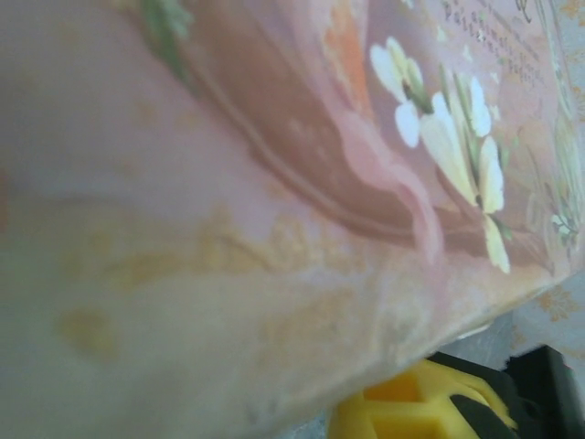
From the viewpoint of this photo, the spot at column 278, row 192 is 6.2 centimeters away.
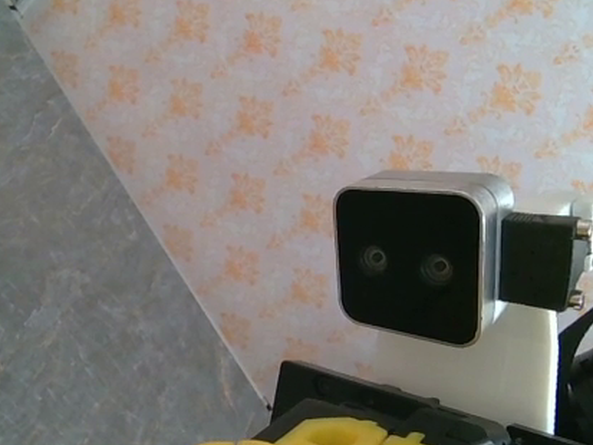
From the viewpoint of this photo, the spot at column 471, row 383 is 16.3 centimeters away.
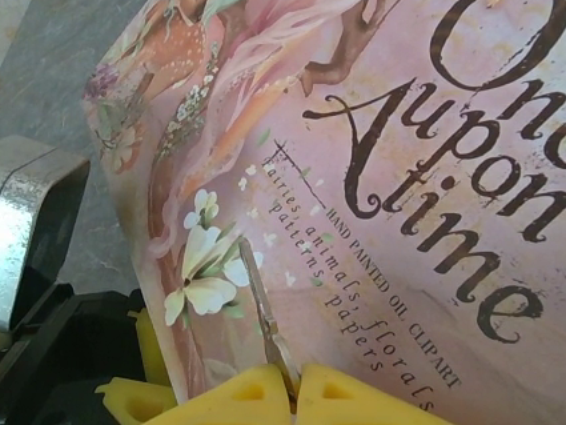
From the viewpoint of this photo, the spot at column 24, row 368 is 14.8 centimeters away.
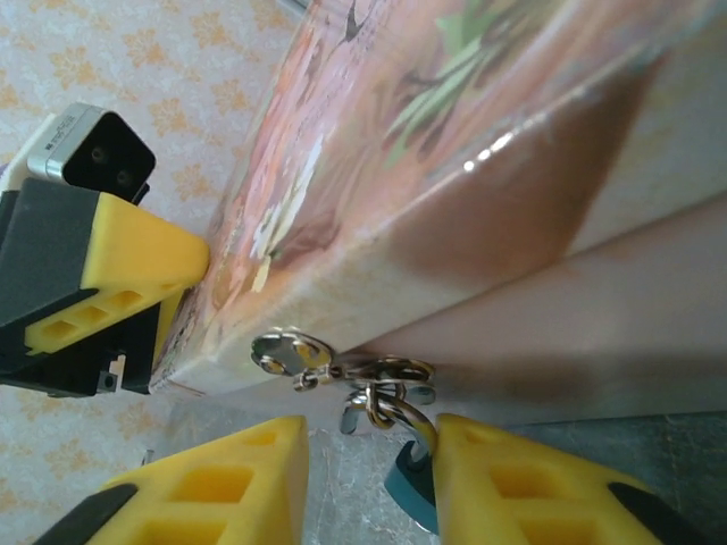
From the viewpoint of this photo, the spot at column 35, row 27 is 55.7 centimeters away.
